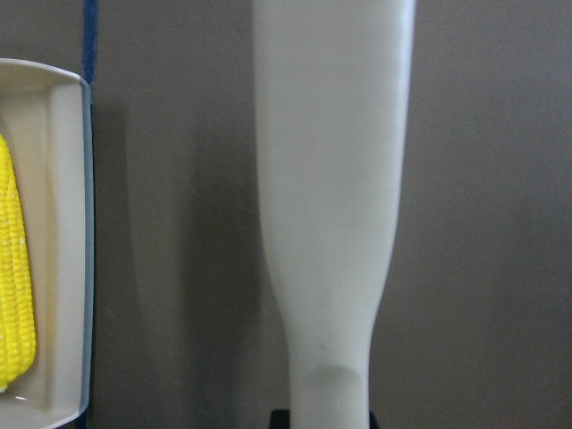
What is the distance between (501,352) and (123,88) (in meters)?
0.338

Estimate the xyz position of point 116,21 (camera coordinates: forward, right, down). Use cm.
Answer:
(28.4, -11.8, -13.3)

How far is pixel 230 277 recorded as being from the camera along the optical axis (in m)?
0.307

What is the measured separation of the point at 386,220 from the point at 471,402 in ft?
0.822

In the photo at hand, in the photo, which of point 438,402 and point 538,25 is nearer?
point 538,25

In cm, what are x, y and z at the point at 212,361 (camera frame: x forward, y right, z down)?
(31.5, -5.7, 11.3)

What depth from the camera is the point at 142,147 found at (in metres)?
0.296

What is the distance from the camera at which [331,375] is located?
0.138 meters

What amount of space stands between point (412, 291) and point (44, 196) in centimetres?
27.7

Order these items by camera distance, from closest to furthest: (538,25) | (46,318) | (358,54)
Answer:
(358,54) < (538,25) < (46,318)

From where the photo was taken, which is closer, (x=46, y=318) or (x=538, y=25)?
(x=538, y=25)

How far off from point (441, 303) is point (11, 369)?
0.314 meters

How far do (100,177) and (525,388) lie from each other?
0.355 meters

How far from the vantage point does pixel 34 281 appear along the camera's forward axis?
1.000 ft

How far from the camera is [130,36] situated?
286 millimetres

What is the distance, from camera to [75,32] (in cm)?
28.6

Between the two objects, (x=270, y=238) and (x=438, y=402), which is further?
(x=438, y=402)

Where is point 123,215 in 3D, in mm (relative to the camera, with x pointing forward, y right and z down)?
(302, -119, 2)

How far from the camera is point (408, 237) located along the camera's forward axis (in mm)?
301

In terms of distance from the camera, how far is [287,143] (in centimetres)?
13.7

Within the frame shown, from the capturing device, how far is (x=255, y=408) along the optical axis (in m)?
0.320

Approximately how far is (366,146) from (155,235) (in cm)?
21.3

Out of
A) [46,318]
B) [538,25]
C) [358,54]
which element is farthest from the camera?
[46,318]
